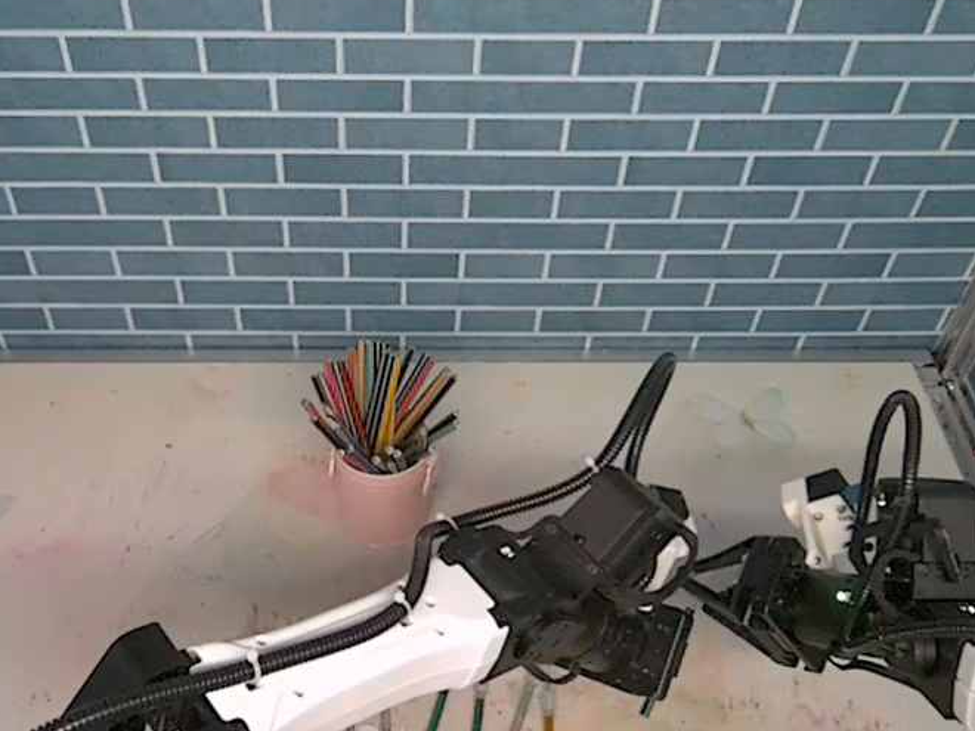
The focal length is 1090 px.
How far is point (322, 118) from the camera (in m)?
1.038
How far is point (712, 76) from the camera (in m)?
1.007
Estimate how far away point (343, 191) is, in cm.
109.9
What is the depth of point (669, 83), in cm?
100.6
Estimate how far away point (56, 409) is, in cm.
119.1
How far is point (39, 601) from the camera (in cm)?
104.6
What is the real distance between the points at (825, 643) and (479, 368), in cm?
55.9
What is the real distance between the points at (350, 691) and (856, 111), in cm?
80.0
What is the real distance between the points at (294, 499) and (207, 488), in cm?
9.2
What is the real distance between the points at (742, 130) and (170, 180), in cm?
56.3
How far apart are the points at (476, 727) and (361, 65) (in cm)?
60.3
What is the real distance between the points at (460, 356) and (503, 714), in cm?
44.6
